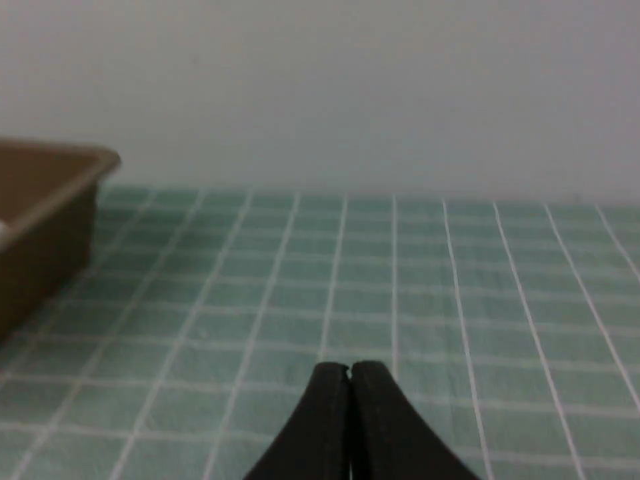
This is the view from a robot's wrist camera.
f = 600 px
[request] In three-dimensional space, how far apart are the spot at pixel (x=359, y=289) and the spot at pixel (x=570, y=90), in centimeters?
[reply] Roughly 25.1 cm.
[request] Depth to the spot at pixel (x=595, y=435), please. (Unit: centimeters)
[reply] Roughly 33.2 cm.
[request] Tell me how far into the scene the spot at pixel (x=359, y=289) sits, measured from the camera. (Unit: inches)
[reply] Roughly 18.0 in.
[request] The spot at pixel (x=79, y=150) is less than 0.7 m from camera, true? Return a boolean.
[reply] True
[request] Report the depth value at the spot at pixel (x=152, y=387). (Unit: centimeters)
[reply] Roughly 36.4 cm.
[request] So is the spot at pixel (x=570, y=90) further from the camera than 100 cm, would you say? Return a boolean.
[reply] False
